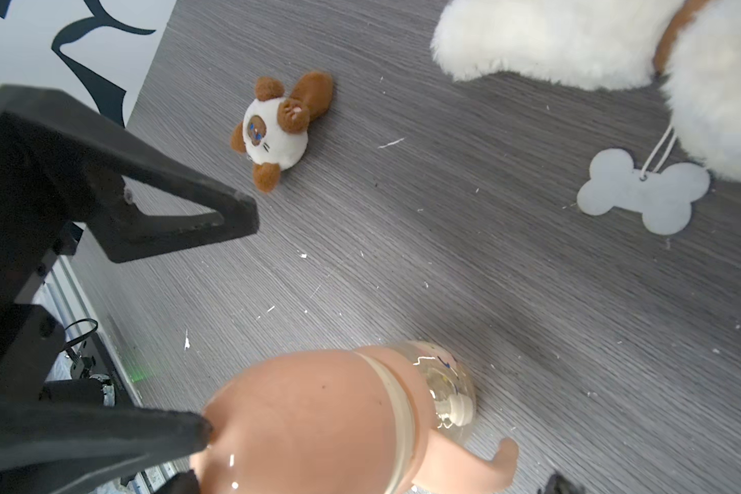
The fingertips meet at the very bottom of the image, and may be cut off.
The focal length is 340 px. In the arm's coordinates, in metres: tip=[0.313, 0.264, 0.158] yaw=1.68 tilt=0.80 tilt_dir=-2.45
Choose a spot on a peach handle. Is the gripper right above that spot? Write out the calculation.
Peach handle: at (454, 473)
Spot straight below the gripper: (445, 448)
Error right in the picture ≈ 0.003 m
Error up in the picture ≈ -0.009 m
Picture right, in the arm's axes = (cos(yaw), sin(yaw)) = (cos(1.68), sin(1.68)) = (-0.109, 0.994)
Picture up, in the arm's axes = (-sin(yaw), cos(yaw)) = (-0.994, -0.109)
Move = error right × picture right + error up × picture up = 0.003 × (-0.109, 0.994) + (-0.009) × (-0.994, -0.109) = (0.009, 0.004) m
New position = tip + move = (0.313, 0.264) + (0.009, 0.004) = (0.322, 0.268) m
Distance to move = √(0.009² + 0.004²) = 0.010 m
Lined up (within 0.02 m)? 0.010 < 0.02, so yes
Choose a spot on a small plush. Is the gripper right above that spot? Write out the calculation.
Small plush: at (270, 135)
Spot straight below the gripper: (445, 448)
Error right in the picture ≈ -0.165 m
Error up in the picture ≈ 0.210 m
Picture right, in the arm's axes = (cos(yaw), sin(yaw)) = (cos(1.68), sin(1.68)) = (-0.109, 0.994)
Picture up, in the arm's axes = (-sin(yaw), cos(yaw)) = (-0.994, -0.109)
Move = error right × picture right + error up × picture up = -0.165 × (-0.109, 0.994) + 0.210 × (-0.994, -0.109) = (-0.191, -0.187) m
New position = tip + move = (0.313, 0.264) + (-0.191, -0.187) = (0.122, 0.077) m
Distance to move = √((-0.191)² + (-0.187)²) = 0.267 m
Lined up (within 0.02 m)? 0.267 ≥ 0.02, so no
